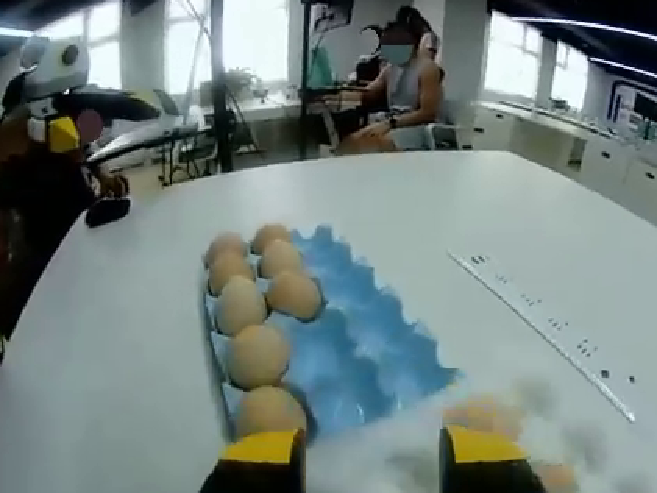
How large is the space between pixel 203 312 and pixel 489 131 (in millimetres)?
3343

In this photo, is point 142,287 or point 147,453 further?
point 142,287

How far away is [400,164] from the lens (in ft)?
2.354

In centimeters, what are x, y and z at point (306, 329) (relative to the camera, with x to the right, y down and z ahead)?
(-1.7, 6.1, 23.5)

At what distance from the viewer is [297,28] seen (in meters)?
3.769

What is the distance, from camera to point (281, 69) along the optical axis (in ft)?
12.920

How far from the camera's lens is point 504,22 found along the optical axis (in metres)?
4.020

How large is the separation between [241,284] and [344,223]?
23.8 cm

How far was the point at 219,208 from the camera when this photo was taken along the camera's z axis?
0.520 meters

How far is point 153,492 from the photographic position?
0.143 metres

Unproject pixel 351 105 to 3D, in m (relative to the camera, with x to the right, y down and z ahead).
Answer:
(0.135, -0.966, 2.093)

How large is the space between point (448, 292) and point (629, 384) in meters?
0.209

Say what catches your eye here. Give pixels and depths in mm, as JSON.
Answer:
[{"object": "long grey strip", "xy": [539, 329], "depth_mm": 255}, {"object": "blue egg tray", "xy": [353, 345], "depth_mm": 215}]

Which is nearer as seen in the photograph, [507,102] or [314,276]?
[314,276]

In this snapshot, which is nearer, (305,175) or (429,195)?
(429,195)

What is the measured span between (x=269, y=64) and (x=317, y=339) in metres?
4.466

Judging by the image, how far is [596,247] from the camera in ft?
1.293

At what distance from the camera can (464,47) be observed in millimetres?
3490
